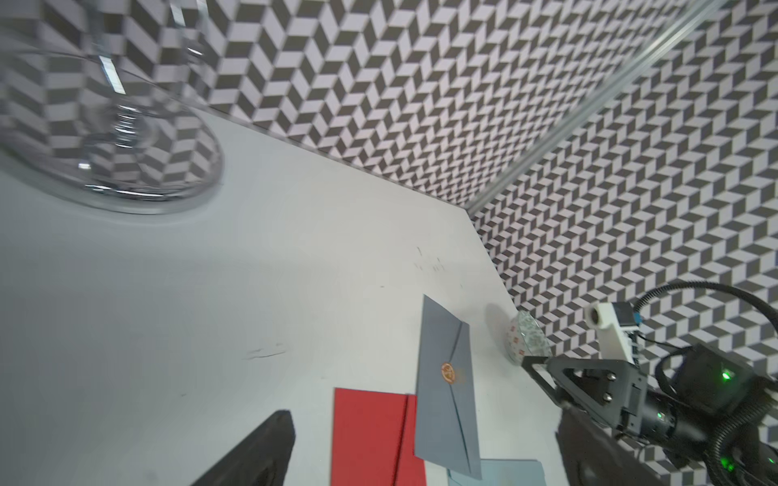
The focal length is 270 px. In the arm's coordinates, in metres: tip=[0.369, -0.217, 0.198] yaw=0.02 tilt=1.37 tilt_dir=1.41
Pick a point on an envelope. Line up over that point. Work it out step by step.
Envelope: pixel (447, 431)
Spot straight below the gripper: below the picture
Error right in the picture ≈ 0.224 m
Error up in the picture ≈ 0.085 m
Picture right, in the arm's axes = (cos(yaw), sin(yaw)) = (cos(0.02), sin(0.02)) = (1.000, 0.020)
Picture up, in the arm's axes = (-sin(yaw), cos(yaw)) = (-0.020, 1.000)
Move = error right × picture right + error up × picture up = 0.224 × (1.000, 0.020) + 0.085 × (-0.020, 1.000) = (0.222, 0.089) m
Goal = tip + move = (0.369, -0.217) + (0.222, 0.089) = (0.591, -0.128) m
Distance to move = √(0.222² + 0.089²) = 0.239 m
Lined up before moving (within 0.02 m)? 0.239 ≥ 0.02, so no
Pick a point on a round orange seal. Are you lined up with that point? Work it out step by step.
Round orange seal: pixel (447, 368)
Spot straight below the gripper: below the picture
Error right in the picture ≈ 0.231 m
Error up in the picture ≈ 0.163 m
Picture right, in the arm's axes = (cos(yaw), sin(yaw)) = (cos(0.02), sin(0.02)) = (1.000, 0.020)
Picture up, in the arm's axes = (-sin(yaw), cos(yaw)) = (-0.020, 1.000)
Move = error right × picture right + error up × picture up = 0.231 × (1.000, 0.020) + 0.163 × (-0.020, 1.000) = (0.228, 0.168) m
Goal = tip + move = (0.369, -0.217) + (0.228, 0.168) = (0.597, -0.049) m
Distance to move = √(0.228² + 0.168²) = 0.283 m
Lined up (within 0.02 m)? 0.283 ≥ 0.02, so no
